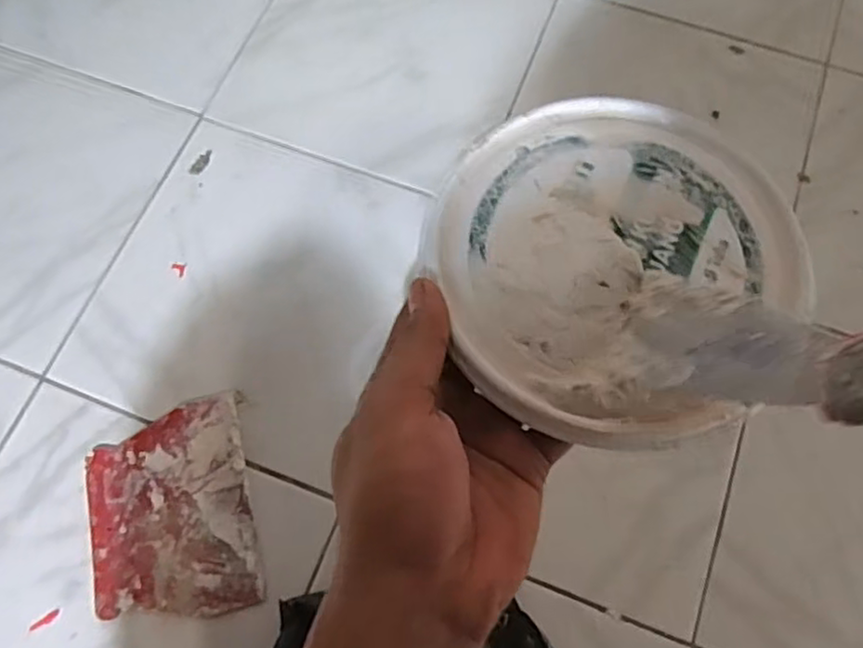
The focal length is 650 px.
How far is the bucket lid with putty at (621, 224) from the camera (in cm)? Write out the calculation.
Opposite edges: (416, 273), (813, 273)
Physical size ≈ 18.0 cm
Apparent size = 813 - 416 = 397 px
Depth = focal length × physical size / apparent size = 650 × 18.0 / 397 = 29.5 cm
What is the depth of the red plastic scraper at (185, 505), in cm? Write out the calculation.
Opposite edges: (200, 397), (200, 618)
Physical size ≈ 18.5 cm
Apparent size = 618 - 397 = 221 px
Depth = focal length × physical size / apparent size = 650 × 18.5 / 221 = 54.4 cm
